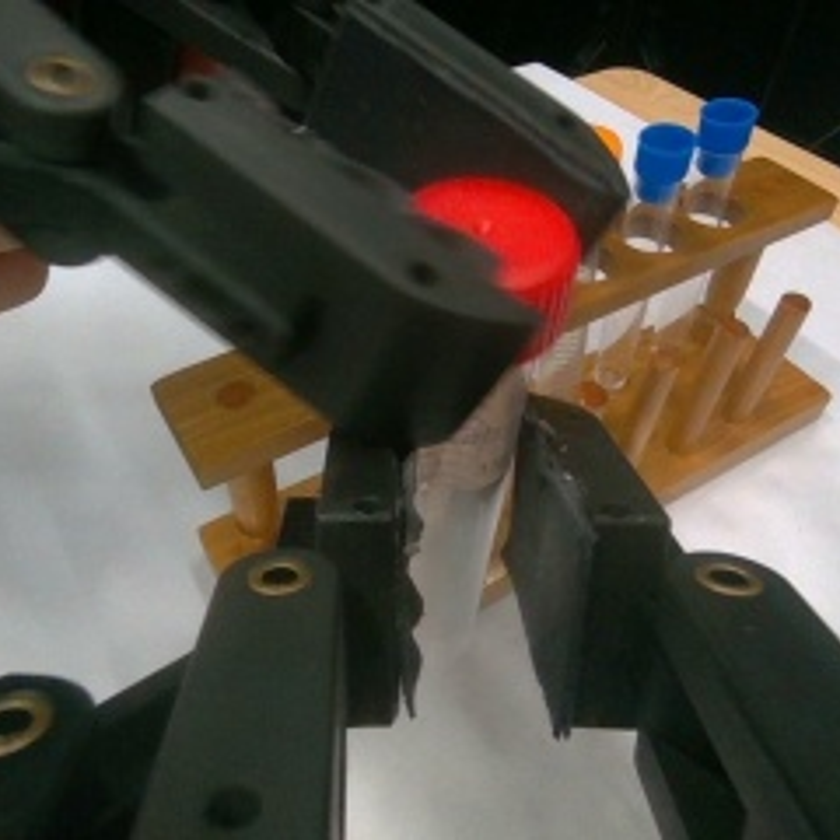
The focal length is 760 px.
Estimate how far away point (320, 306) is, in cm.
6.1
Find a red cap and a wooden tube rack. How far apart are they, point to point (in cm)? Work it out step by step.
Red cap: pixel (495, 211), depth ≈ 7.4 cm
Wooden tube rack: pixel (222, 407), depth ≈ 19.4 cm
Offset across the image ≈ 5.5 cm
Depth offset = 19.4 − 7.4 = 12.0 cm
Distance = √(offset across the image² + depth offset²) = √(5.5² + 12.0²) = 13.2 cm
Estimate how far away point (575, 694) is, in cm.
9.5
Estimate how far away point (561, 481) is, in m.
0.097
